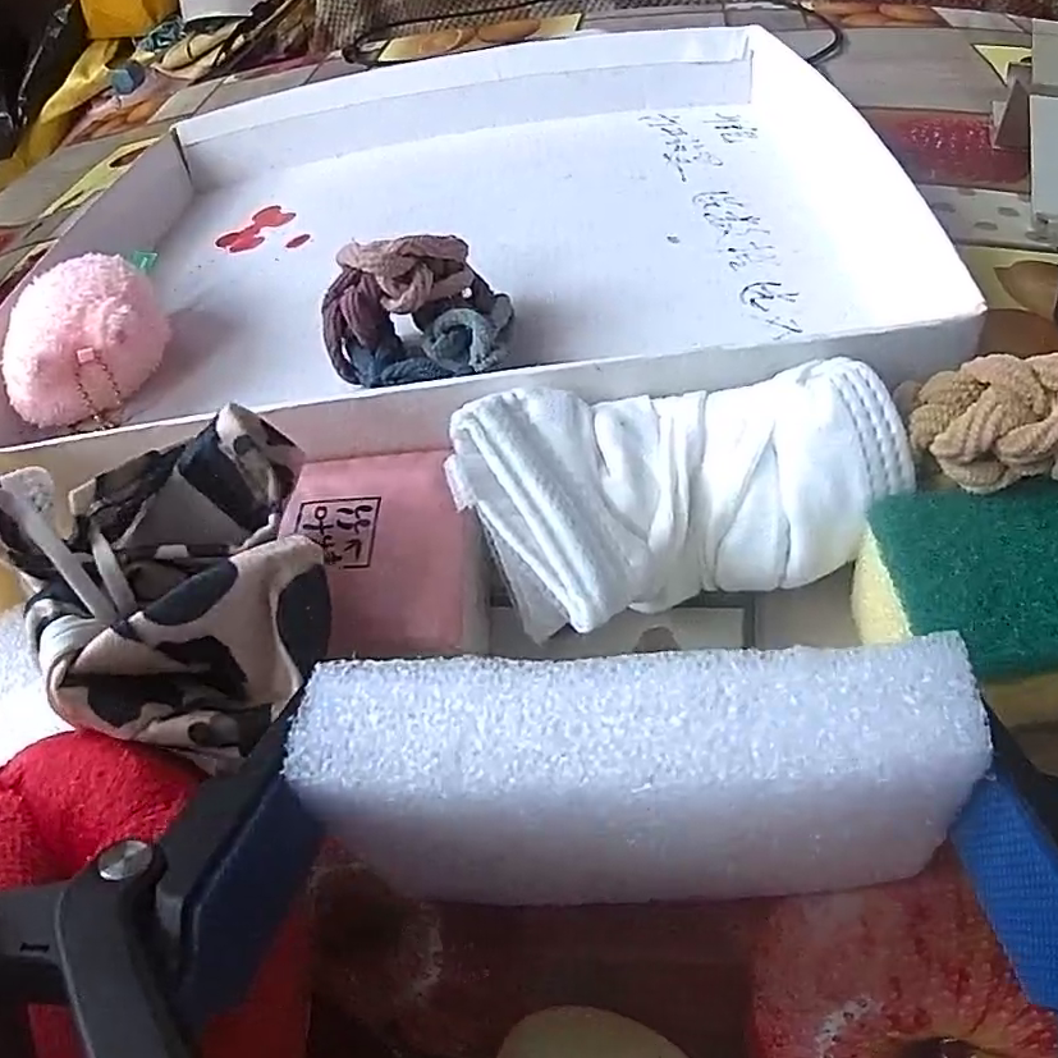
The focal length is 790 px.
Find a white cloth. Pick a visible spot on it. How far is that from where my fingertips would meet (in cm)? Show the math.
Where the fingertips would meet: pixel (645, 696), depth ≈ 12.9 cm
White cloth: pixel (644, 504), depth ≈ 14.0 cm
Ahead = object depth − fingertip depth = 14.0 − 12.9 = 1.1 cm
Right of the fingertips ≈ 0.0 cm
Down from the fingertips ≈ -3.2 cm
Total distance = √(ahead² + right² + down²) = √(1.1² + 0.0² + (-3.2)²) = 3.4 cm
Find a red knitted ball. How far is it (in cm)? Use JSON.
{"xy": [74, 793], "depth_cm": 8.5}
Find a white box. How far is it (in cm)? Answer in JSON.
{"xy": [686, 215], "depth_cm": 26.8}
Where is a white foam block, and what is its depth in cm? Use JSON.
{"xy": [664, 775], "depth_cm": 8.7}
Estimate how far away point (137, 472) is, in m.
0.12
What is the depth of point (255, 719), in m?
0.11
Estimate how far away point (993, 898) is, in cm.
8.2
